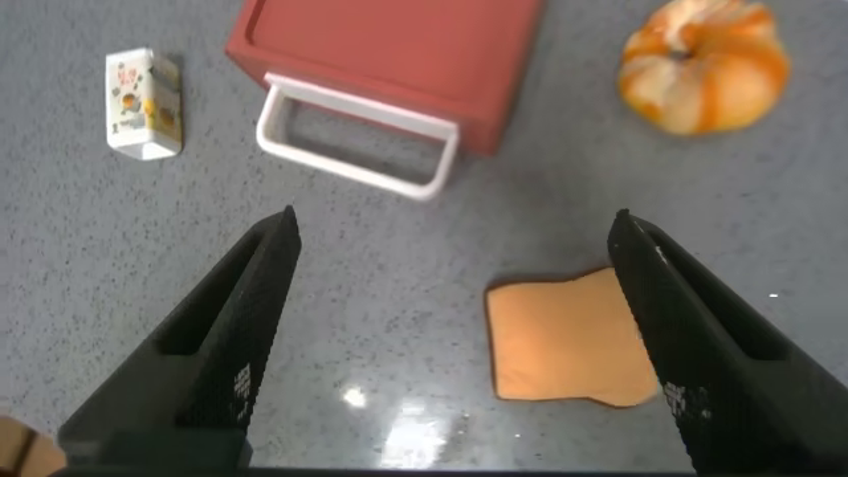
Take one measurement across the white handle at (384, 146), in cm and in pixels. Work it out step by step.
Physical size ≈ 15.0 cm
Edge pixels: (262, 113), (451, 165)
Apparent size = √((451 − 262)² + (165 − 113)²) = 196 px
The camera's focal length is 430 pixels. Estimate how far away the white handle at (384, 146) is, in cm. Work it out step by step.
Distance = focal length × physical size / apparent size = 430 × 15.0 / 196 = 32.9 cm
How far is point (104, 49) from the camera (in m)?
0.40
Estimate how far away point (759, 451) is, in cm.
6.8
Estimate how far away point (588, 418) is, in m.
0.32
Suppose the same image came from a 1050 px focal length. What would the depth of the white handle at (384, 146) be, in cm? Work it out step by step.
Distance = focal length × physical size / apparent size = 1050 × 15.0 / 196 = 80.4 cm
